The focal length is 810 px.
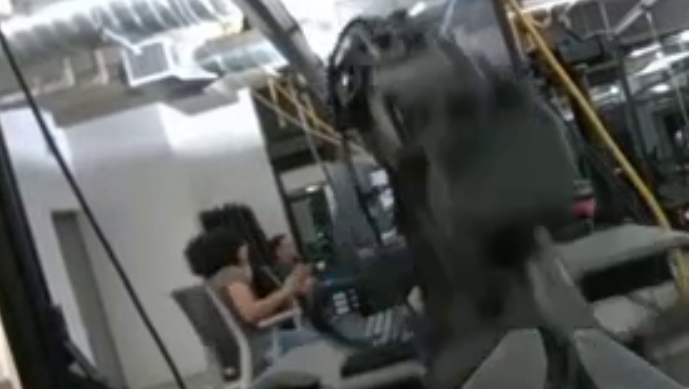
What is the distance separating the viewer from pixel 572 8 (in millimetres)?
4977

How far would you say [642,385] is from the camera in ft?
0.26

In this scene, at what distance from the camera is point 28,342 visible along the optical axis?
738 mm

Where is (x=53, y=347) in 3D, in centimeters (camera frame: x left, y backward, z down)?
(24.4, -74.7, 13.2)

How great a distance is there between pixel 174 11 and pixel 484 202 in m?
4.15

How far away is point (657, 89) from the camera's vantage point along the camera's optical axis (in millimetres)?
4923

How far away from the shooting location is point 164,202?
5.28 m

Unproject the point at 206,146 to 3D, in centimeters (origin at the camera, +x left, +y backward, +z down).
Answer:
(82.3, -528.7, -29.2)

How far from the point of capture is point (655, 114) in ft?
16.11

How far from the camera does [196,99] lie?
5.25 metres

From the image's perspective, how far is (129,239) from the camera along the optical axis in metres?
5.27

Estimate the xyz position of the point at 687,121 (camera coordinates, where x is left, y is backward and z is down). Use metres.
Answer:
(-2.184, -4.892, -0.469)

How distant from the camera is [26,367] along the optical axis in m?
0.74
